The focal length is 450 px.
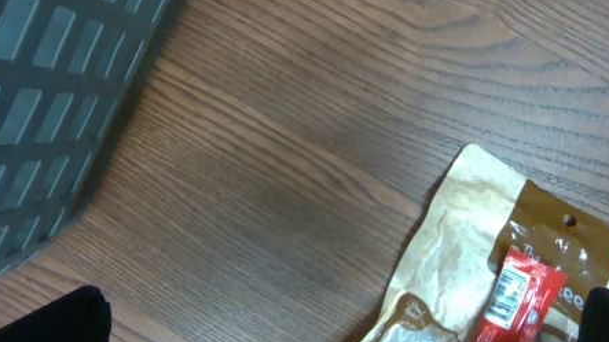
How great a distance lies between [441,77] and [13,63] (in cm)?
22.3

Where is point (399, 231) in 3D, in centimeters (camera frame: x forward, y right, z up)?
(28.7, 6.2, -3.9)

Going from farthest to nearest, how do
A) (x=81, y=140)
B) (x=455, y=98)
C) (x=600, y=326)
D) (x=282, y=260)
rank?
(x=282, y=260)
(x=455, y=98)
(x=81, y=140)
(x=600, y=326)

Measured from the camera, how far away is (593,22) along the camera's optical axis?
259 mm

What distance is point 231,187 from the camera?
0.996 feet

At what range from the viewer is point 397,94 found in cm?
28.2

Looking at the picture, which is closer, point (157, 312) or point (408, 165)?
point (408, 165)

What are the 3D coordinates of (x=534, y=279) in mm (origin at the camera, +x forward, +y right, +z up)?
(254, 135, -64)

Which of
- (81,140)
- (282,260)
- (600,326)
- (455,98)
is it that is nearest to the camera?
(600,326)

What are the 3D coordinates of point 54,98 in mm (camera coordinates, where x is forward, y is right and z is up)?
(206, -111, 33)

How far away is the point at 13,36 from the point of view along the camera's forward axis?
0.545 feet

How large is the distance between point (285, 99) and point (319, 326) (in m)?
0.15

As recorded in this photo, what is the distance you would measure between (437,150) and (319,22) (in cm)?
11.3

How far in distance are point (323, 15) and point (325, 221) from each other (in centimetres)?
13.4

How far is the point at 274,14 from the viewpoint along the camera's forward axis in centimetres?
29.2

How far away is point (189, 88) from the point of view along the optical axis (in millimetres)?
304

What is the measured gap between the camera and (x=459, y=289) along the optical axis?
269 millimetres

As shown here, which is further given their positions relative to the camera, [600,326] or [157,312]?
[157,312]

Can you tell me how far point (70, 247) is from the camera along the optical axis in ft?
1.07

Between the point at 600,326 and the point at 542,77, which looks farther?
the point at 542,77

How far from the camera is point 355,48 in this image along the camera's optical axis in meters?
0.28

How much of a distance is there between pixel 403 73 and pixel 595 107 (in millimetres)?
121

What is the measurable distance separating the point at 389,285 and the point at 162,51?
0.22 m
